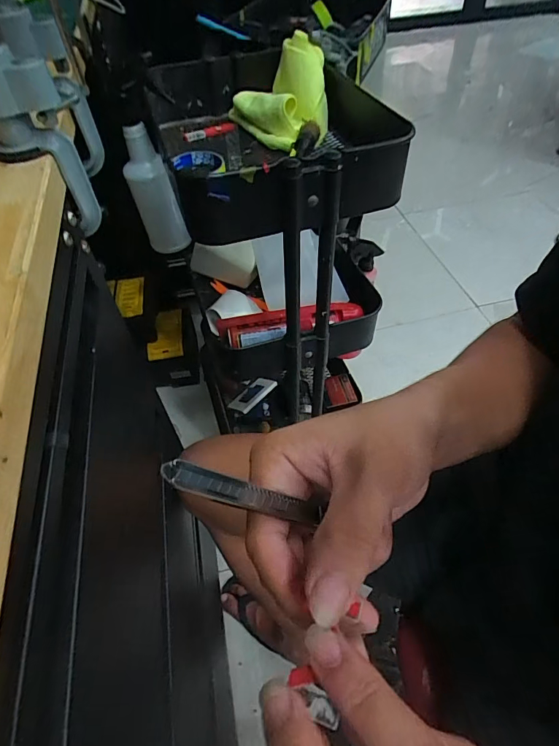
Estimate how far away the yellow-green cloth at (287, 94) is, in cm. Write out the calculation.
Opposite edges: (319, 47), (244, 130)
Actual size ≈ 18.2 cm
Size in pixels = √((319 - 244)² + (130 - 47)²) = 112 px
Focal length ≈ 420 px
Depth = focal length · actual size / size in pixels = 420 · 18.2 / 112 = 68.2 cm
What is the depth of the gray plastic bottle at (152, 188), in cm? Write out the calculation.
Opposite edges: (126, 126), (176, 253)
Actual size ≈ 24.7 cm
Size in pixels = √((176 - 126)² + (253 - 126)²) = 136 px
Depth = focal length · actual size / size in pixels = 420 · 24.7 / 136 = 76.3 cm
